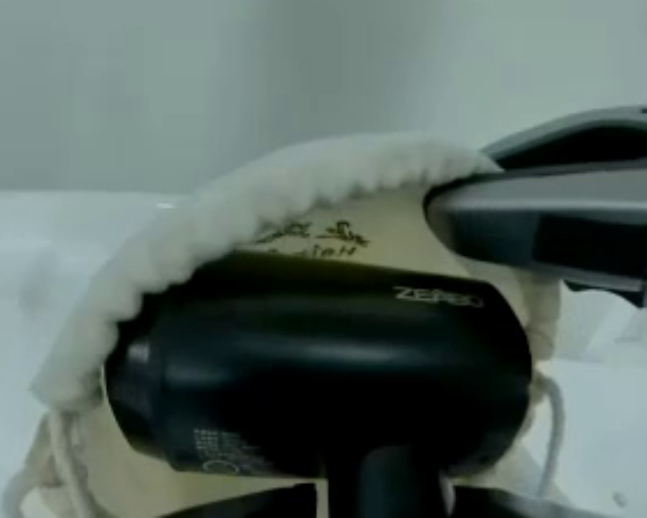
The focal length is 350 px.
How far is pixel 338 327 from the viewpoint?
0.098 metres

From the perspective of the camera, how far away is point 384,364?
9.4 centimetres

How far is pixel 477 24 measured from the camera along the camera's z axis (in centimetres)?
46.6

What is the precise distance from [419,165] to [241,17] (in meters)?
0.402

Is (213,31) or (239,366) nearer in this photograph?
(239,366)

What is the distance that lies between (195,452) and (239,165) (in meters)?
0.427

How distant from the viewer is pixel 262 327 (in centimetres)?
10.0

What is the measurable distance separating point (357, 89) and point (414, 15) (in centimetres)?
13.6

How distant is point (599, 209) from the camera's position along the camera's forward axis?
0.270ft

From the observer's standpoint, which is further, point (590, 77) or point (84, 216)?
point (590, 77)

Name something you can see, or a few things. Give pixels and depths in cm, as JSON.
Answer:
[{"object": "black hair dryer", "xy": [315, 373], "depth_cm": 9.5}]

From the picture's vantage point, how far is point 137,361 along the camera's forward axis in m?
0.100

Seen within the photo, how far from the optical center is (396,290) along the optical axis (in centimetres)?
10.3

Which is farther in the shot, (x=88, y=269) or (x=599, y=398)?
(x=599, y=398)

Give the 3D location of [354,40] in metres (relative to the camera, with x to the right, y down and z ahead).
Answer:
(0.033, -0.293, 0.440)

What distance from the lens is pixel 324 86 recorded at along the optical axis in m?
0.460

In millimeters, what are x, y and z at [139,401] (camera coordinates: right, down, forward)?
(-59, 42, 100)

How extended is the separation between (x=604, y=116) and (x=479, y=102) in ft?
1.593
